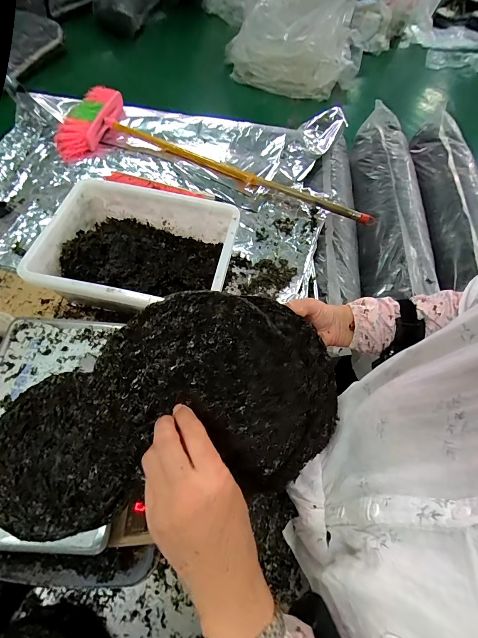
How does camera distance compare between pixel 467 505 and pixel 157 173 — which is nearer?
pixel 467 505

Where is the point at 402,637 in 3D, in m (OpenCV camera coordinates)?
(0.101, 0.196, 0.186)

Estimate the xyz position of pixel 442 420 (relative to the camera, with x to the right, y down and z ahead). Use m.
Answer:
(0.149, 0.074, 0.221)

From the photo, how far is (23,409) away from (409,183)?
1.110 meters

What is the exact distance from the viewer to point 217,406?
291 mm

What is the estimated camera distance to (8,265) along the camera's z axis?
0.681 m

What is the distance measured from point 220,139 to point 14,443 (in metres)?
0.933

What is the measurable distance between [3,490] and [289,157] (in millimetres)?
1010

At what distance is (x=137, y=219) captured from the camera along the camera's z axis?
72.3cm

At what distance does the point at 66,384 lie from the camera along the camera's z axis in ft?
1.493

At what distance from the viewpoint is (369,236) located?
0.870 m

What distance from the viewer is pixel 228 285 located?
691mm

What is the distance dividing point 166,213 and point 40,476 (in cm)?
54.6

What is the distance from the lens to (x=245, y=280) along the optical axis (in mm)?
705

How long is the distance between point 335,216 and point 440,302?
0.498m

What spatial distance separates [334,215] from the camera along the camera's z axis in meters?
0.819

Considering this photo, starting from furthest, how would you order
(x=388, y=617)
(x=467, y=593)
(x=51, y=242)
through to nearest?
(x=51, y=242) > (x=388, y=617) > (x=467, y=593)

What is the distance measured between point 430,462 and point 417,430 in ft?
0.077

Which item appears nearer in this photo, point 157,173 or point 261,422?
point 261,422

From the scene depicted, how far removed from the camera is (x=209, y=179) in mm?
845

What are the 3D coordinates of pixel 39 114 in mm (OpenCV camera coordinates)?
(-605, -619, 914)

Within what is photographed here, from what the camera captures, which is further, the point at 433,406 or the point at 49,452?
the point at 49,452

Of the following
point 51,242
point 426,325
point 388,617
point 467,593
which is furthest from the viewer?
point 51,242
